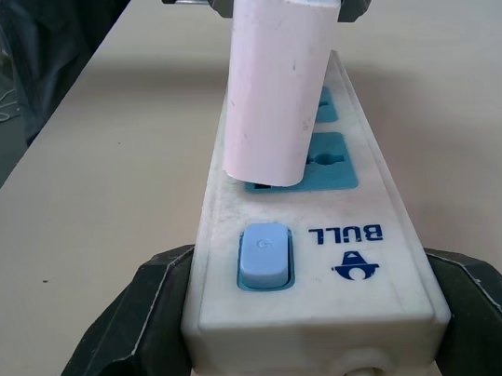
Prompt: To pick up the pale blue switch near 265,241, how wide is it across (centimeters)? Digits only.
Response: 1.0

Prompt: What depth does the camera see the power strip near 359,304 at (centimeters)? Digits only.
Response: 7.2

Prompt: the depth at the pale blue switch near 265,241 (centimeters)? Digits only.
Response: 8.3

